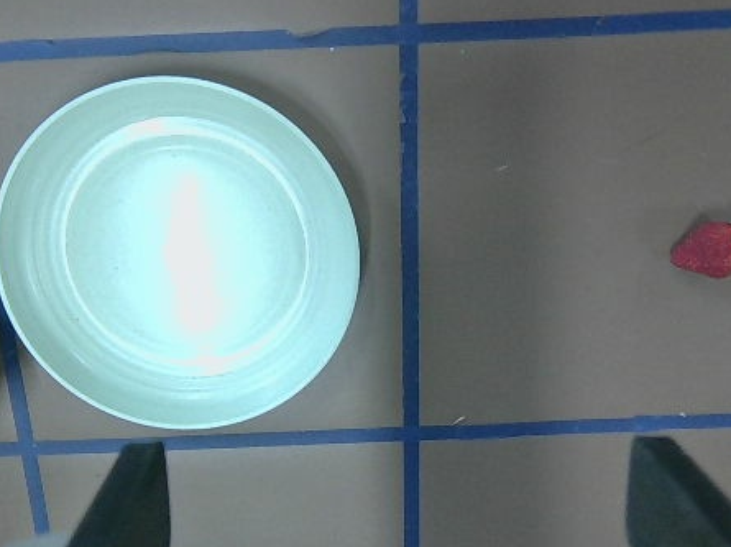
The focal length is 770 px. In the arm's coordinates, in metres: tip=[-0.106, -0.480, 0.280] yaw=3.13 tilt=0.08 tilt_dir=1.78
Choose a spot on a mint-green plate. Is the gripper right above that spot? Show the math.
Mint-green plate: pixel (176, 237)
Going straight down, the gripper lands at: (363, 195)
Offset right in the picture ≈ -0.104 m
Offset up in the picture ≈ -0.020 m
Picture right, in the arm's axes = (cos(yaw), sin(yaw)) = (cos(3.13), sin(3.13)) = (-1.000, 0.012)
Picture up, in the arm's axes = (-sin(yaw), cos(yaw)) = (-0.012, -1.000)
Move = offset right · picture right + offset up · picture up = -0.104 · (-1.000, 0.012) + (-0.020) · (-0.012, -1.000) = (0.104, 0.019) m
Target = tip + move = (-0.106, -0.480) + (0.104, 0.019) = (-0.002, -0.461) m
Length of the move = √(0.104² + 0.019²) = 0.106 m
Lined up (within 0.02 m)? 0.106 ≥ 0.02, so no
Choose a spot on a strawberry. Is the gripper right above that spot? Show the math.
Strawberry: pixel (713, 250)
Going straight down, the gripper lands at: (363, 195)
Offset right in the picture ≈ 0.187 m
Offset up in the picture ≈ -0.029 m
Picture right, in the arm's axes = (cos(yaw), sin(yaw)) = (cos(3.13), sin(3.13)) = (-1.000, 0.012)
Picture up, in the arm's axes = (-sin(yaw), cos(yaw)) = (-0.012, -1.000)
Move = offset right · picture right + offset up · picture up = 0.187 · (-1.000, 0.012) + (-0.029) · (-0.012, -1.000) = (-0.187, 0.031) m
Target = tip + move = (-0.106, -0.480) + (-0.187, 0.031) = (-0.293, -0.449) m
Length of the move = √((-0.187)² + 0.031²) = 0.190 m
Lined up (within 0.02 m)? 0.190 ≥ 0.02, so no
